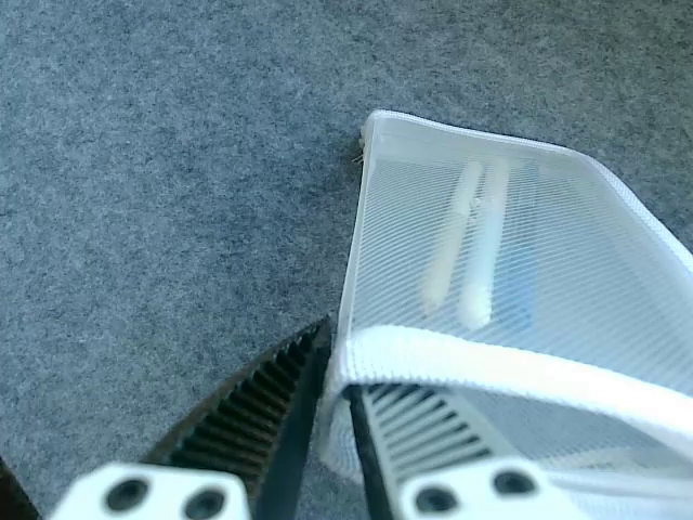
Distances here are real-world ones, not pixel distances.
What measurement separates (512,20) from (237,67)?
17.7cm

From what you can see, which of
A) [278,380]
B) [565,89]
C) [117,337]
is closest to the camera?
[278,380]

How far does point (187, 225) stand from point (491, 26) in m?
0.225

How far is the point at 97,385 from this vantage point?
25.4 centimetres

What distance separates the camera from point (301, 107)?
11.80 inches

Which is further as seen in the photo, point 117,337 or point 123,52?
point 123,52

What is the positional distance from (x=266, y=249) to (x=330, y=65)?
126mm

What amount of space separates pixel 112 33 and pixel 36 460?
26.1 cm

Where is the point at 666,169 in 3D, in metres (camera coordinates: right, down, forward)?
(0.181, -0.052, 0.279)

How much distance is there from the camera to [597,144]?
28.5 cm

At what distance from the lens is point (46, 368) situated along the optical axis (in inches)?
10.13

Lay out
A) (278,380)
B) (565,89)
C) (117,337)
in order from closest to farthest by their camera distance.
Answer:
1. (278,380)
2. (117,337)
3. (565,89)

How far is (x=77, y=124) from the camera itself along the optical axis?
302mm

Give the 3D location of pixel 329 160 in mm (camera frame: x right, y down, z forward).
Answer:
(-11, -59, 288)

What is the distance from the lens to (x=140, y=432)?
0.807 ft

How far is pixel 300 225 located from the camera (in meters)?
0.277

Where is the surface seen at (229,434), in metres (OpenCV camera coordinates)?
(-0.022, 0.032, 0.091)

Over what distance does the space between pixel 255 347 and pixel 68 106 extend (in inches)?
7.66

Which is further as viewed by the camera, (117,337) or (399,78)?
(399,78)

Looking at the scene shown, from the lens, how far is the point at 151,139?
0.974 ft

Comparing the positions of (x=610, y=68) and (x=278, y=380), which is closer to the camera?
(x=278, y=380)

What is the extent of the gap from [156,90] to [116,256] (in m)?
0.109

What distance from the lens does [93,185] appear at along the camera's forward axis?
0.288 metres
